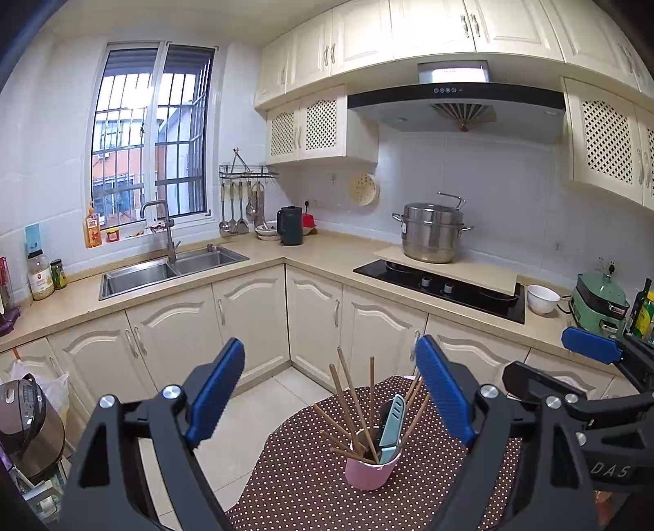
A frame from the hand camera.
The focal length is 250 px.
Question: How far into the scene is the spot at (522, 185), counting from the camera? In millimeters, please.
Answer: 837 millimeters

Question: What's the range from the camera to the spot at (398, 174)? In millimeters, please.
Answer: 1275 millimeters

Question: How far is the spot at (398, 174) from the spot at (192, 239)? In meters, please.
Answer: 1.350 meters

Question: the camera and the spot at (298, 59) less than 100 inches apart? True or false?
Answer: true

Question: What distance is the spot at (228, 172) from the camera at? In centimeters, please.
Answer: 149.9 centimeters

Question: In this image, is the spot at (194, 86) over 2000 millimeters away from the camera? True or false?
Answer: false

